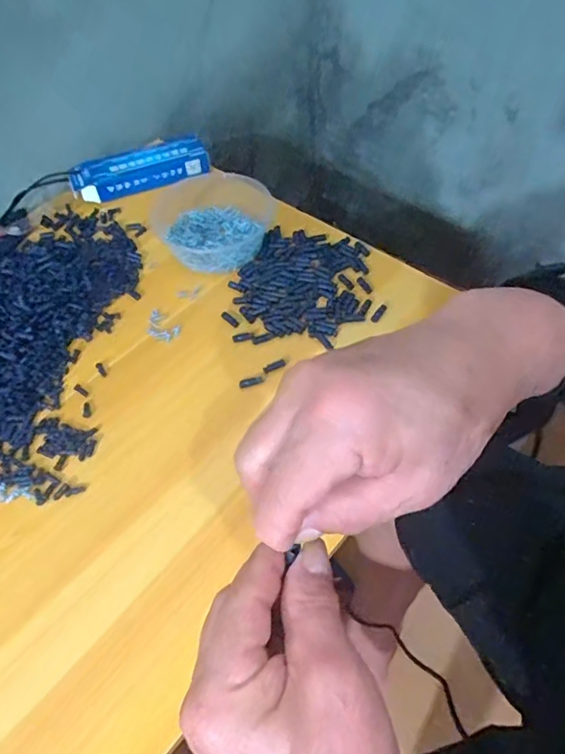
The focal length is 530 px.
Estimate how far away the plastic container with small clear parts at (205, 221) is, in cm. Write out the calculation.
Opposite edges: (150, 216), (275, 216)
Real size ≈ 15.2 cm
Apparent size = 275 − 150 = 125 px
Depth = focal length × real size ÷ apparent size = 530 × 15.2 ÷ 125 = 64.4 cm
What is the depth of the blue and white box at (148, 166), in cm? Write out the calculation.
Opposite edges: (71, 188), (208, 153)
Real size ≈ 19.0 cm
Apparent size = √((208 − 71)² + (188 − 153)²) = 141 px
Depth = focal length × real size ÷ apparent size = 530 × 19.0 ÷ 141 = 71.4 cm
